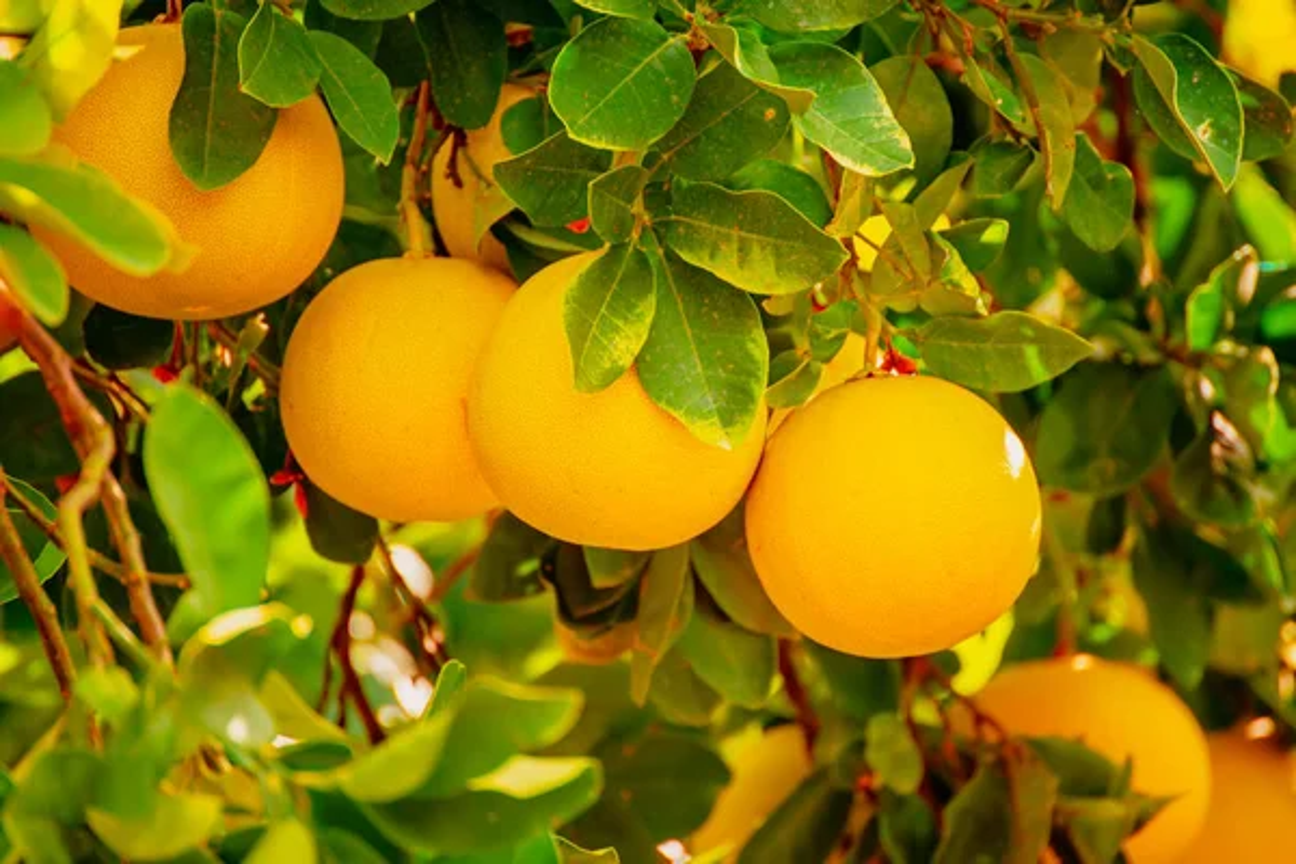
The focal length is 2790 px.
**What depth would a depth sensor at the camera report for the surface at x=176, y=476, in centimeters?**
86.1 cm

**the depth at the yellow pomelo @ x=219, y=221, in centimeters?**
106.4 cm

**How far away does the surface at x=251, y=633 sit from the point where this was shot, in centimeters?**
84.8 cm

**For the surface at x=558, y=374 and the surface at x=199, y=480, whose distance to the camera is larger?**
The surface at x=558, y=374

